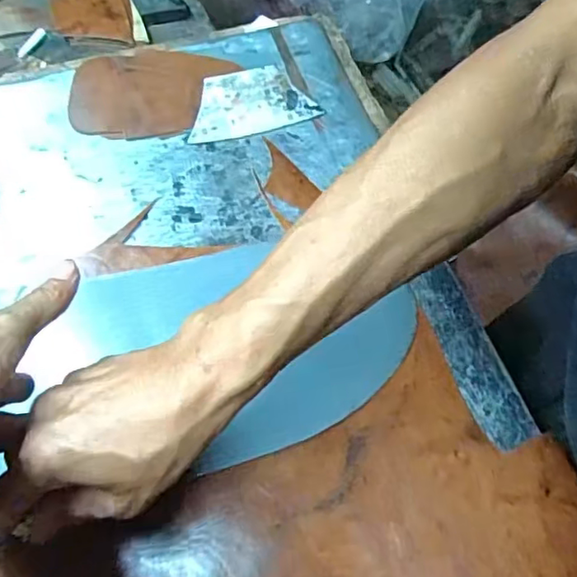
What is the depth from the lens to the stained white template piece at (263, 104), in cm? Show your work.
Opposite edges: (187, 141), (324, 112)
Actual span across the view ≈ 13.0 cm
Span in pixels = √((324 − 187)² + (141 − 112)²) = 140 px
Focal length ≈ 590 px
Depth = focal length × actual span / span in pixels = 590 × 13.0 / 140 = 54.8 cm
